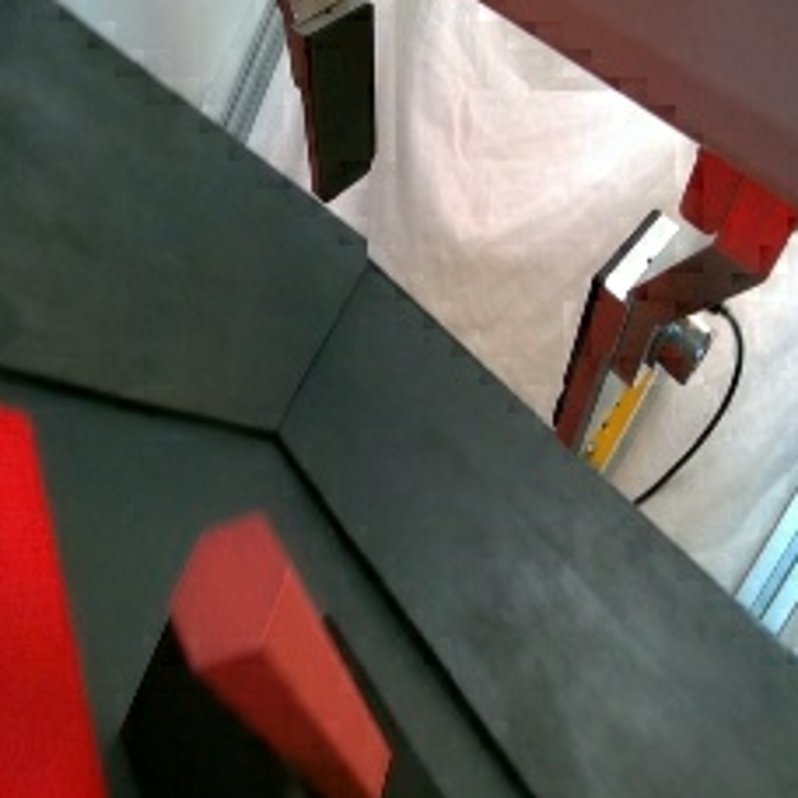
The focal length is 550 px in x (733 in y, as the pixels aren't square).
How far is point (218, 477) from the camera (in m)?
0.412
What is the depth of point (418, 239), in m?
0.735
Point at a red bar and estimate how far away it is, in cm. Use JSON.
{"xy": [243, 621], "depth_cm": 13.8}
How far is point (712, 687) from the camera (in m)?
0.383
